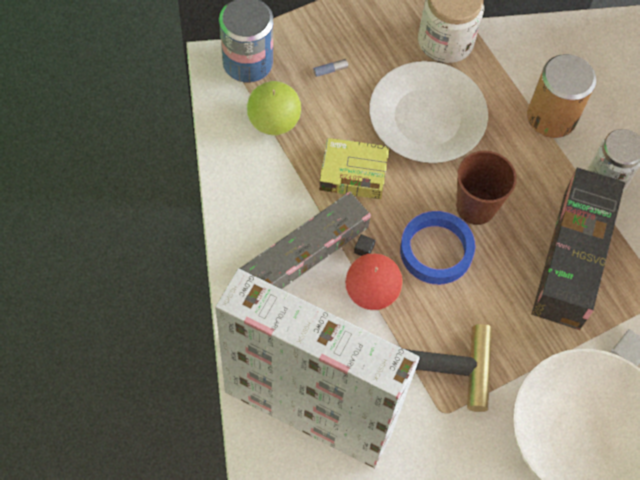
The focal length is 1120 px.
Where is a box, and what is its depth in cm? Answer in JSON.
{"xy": [578, 249], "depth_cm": 145.5}
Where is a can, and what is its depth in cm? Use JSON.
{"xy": [246, 40], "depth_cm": 153.4}
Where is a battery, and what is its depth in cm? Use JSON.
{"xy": [330, 67], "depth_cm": 163.2}
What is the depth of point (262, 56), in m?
1.580
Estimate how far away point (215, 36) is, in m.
1.996
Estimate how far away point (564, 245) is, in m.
1.457
